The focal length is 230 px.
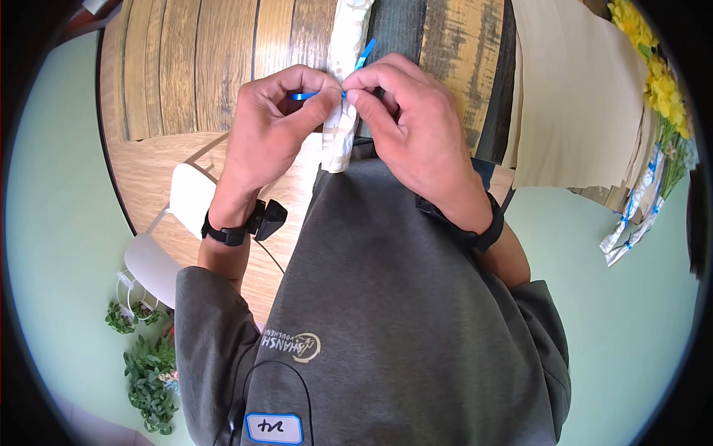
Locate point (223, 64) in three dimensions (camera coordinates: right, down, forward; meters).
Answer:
(-0.149, -0.173, 0.174)

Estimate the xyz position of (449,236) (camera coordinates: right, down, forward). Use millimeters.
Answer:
(100, 15, 238)

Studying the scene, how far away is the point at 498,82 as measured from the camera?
16.5cm

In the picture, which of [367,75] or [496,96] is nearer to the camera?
[367,75]

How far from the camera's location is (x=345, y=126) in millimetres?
194

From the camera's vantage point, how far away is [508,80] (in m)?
0.16

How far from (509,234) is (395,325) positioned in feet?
0.59

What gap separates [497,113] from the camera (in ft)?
0.61

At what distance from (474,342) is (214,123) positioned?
0.35m

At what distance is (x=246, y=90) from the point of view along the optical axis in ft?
0.44

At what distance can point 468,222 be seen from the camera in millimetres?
185

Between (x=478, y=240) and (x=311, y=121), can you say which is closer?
(x=311, y=121)

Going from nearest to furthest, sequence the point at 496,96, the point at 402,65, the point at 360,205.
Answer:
the point at 402,65
the point at 496,96
the point at 360,205

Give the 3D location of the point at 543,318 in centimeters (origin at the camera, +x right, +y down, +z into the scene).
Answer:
(23.8, 12.4, 20.2)

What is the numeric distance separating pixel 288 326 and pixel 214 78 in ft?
0.89

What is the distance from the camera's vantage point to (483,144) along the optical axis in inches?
8.16

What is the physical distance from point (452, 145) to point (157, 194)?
91.87 inches

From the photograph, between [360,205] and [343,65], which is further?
[360,205]

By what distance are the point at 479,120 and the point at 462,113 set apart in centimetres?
2.0

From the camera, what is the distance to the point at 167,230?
74.96 inches

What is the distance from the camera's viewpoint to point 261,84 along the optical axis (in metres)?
0.14

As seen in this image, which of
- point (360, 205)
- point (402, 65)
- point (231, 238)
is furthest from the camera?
point (360, 205)

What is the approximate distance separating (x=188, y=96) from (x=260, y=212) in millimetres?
185
